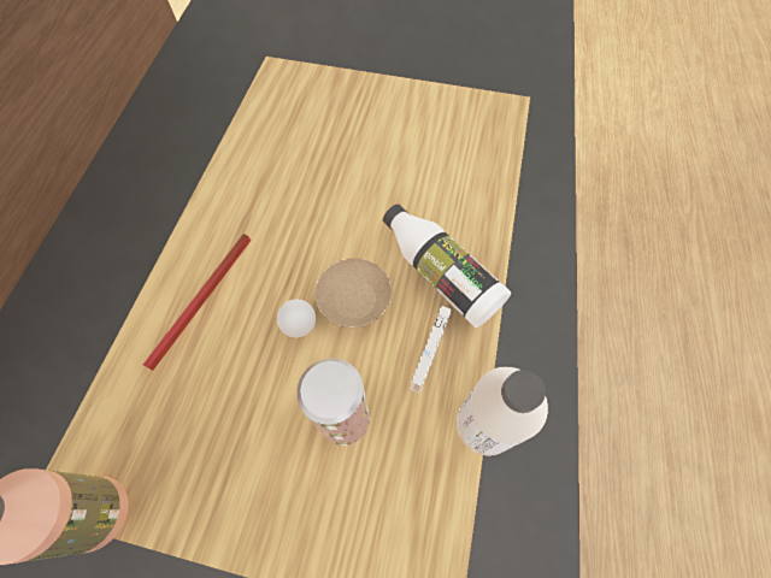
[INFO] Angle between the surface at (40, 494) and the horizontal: 55 degrees
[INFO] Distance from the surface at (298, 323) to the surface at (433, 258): 0.165 meters
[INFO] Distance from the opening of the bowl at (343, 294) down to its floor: 0.021 meters
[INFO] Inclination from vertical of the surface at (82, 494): 0 degrees
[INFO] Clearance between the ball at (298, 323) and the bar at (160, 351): 0.097 meters
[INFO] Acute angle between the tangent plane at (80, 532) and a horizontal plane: 90 degrees
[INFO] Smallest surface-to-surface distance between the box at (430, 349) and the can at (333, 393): 0.050 meters
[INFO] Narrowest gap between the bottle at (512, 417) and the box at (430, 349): 0.045 meters
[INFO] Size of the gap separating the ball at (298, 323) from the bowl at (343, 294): 0.005 meters
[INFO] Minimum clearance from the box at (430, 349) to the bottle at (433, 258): 0.008 meters
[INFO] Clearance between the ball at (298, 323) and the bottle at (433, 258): 0.123 meters
